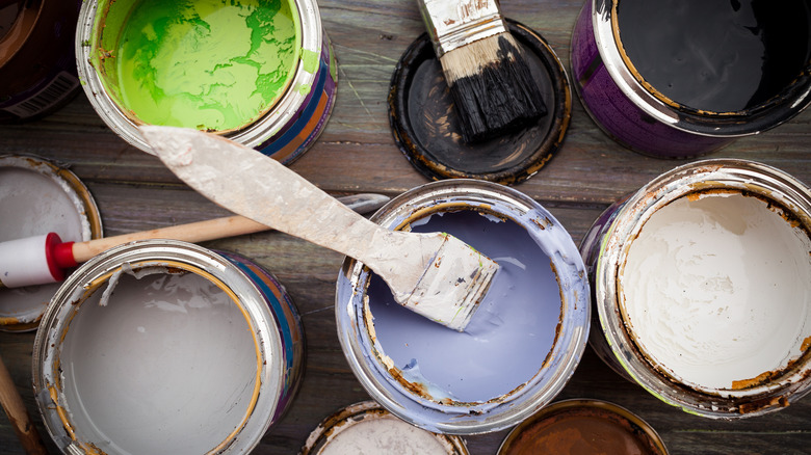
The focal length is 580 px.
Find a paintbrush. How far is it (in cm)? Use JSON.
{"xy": [328, 222], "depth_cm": 22.6}
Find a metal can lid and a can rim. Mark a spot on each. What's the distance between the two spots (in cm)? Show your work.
Metal can lid: at (441, 123), depth ≈ 33.1 cm
Can rim: at (550, 366), depth ≈ 25.7 cm
Difference across the image ≈ 12.8 cm
Depth difference = 33.1 - 25.7 = 7.4 cm
Distance = sqrt(difference across the image^2 + depth difference^2) = sqrt(12.8^2 + 7.4^2) = 14.8 cm
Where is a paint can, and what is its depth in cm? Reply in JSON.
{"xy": [498, 330], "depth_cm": 28.5}
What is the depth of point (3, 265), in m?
0.30
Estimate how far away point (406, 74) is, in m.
0.33
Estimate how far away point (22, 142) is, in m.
0.34
